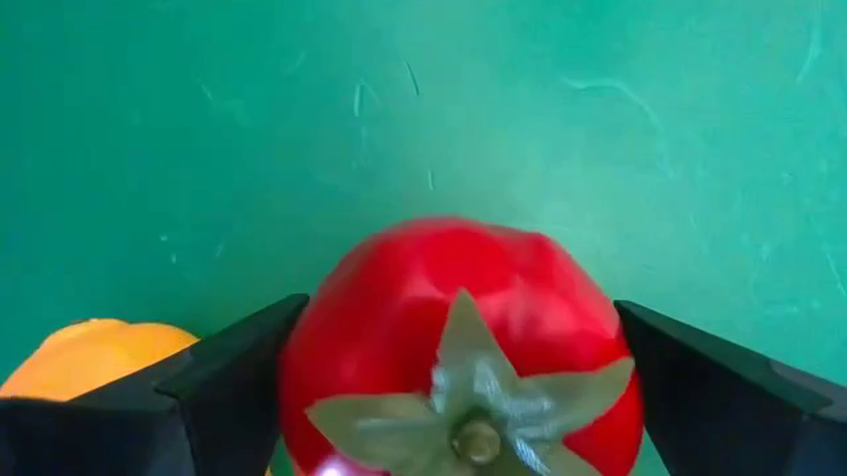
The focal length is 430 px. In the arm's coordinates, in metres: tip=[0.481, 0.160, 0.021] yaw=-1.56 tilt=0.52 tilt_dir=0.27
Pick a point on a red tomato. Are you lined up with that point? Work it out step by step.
Red tomato: pixel (462, 349)
Where the gripper would land: (465, 314)
Gap right in the picture ≈ 0.002 m
Gap up in the picture ≈ -0.005 m
Picture right, in the arm's axes = (cos(yaw), sin(yaw)) = (cos(-1.56), sin(-1.56)) = (0.011, -1.000)
Picture up, in the arm's axes = (-sin(yaw), cos(yaw)) = (1.000, 0.011)
Move = gap right × picture right + gap up × picture up = 0.002 × (0.011, -1.000) + (-0.005) × (1.000, 0.011) = (-0.005, -0.002) m
Goal = tip + move = (0.481, 0.160) + (-0.005, -0.002) = (0.476, 0.158) m
Distance to move = √((-0.005)² + (-0.002)²) = 0.005 m
Lined up (within 0.02 m)? 0.005 < 0.02, so yes
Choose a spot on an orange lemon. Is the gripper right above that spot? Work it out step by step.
Orange lemon: pixel (93, 356)
Where the gripper would land: (465, 314)
Gap right in the picture ≈ -0.081 m
Gap up in the picture ≈ -0.009 m
Picture right, in the arm's axes = (cos(yaw), sin(yaw)) = (cos(-1.56), sin(-1.56)) = (0.011, -1.000)
Picture up, in the arm's axes = (-sin(yaw), cos(yaw)) = (1.000, 0.011)
Move = gap right × picture right + gap up × picture up = -0.081 × (0.011, -1.000) + (-0.009) × (1.000, 0.011) = (-0.010, 0.081) m
Goal = tip + move = (0.481, 0.160) + (-0.010, 0.081) = (0.471, 0.241) m
Distance to move = √((-0.010)² + 0.081²) = 0.082 m
Lined up (within 0.02 m)? 0.082 ≥ 0.02, so no
